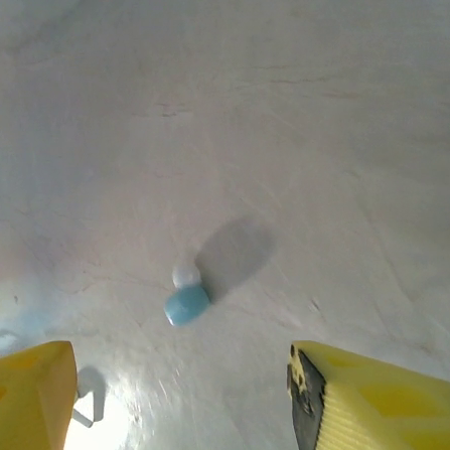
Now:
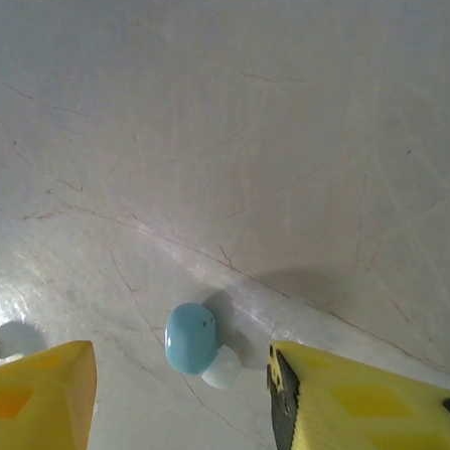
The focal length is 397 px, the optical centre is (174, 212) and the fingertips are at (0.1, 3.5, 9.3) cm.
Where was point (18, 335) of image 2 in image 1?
[88, 377]
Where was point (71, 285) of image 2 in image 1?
[108, 330]
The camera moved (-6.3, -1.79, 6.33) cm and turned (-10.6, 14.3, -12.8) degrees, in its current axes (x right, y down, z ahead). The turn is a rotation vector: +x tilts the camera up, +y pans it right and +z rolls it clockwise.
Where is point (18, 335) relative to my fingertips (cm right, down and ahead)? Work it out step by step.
Match in image 1: (88, 377)
Lens distortion: small
Without the rotation = (88, 377) rotated by (10.6, -14.3, 12.8) degrees = (-45, 273)
Shift in x = -45 − 18 = -63 px
Pixels from centre = -45 − 174 = -219 px
Depth = (focal length × move right − pixels from centre × move ahead) ÷ shift = (397 × (-6.3) − (-219) × 6.33) ÷ (-63) = (-2501.1 − (-1386.27)) ÷ (-63) = -1114.83 ÷ (-63) = 17.7 cm
Right of the camera = (x − centre x) × depth ÷ focal length = (18 − 174) × 17.7 ÷ 397 = -7.0 cm
Down from the camera = (y − centre y) × depth ÷ focal length = (335 − 212) × 17.7 ÷ 397 = 5.5 cm
From the fingertips = (right, down, depth) − fingertips = (-7.0, 5.5, 17.7) − (0.1, 3.5, 9.3) = (-7.1, 2.0, 8.4) cm
Between the fingers? no
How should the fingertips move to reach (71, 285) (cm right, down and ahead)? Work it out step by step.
Match in image 1: (108, 330)
Lens distortion: small
Without the rotation = (108, 330) rotated by (10.6, -14.3, 12.8) degrees = (-14, 230)
Shift in x = -14 − 71 = -85 px
Pixels from centre = -14 − 174 = -188 px
Depth = (focal length × move right − pixels from centre × move ahead) ÷ shift = (397 × (-6.3) − (-188) × 6.33) ÷ (-85) = (-2501.1 − (-1190.04)) ÷ (-85) = -1311.06 ÷ (-85) = 15.4 cm
Right of the camera = (x − centre x) × depth ÷ focal length = (71 − 174) × 15.4 ÷ 397 = -4.0 cm
Down from the camera = (y − centre y) × depth ÷ focal length = (285 − 212) × 15.4 ÷ 397 = 2.8 cm
From the fingertips = (right, down, depth) − fingertips = (-4.0, 2.8, 15.4) − (0.1, 3.5, 9.3) = (-4.1, -0.7, 6.1) cm
Between the fingers? no
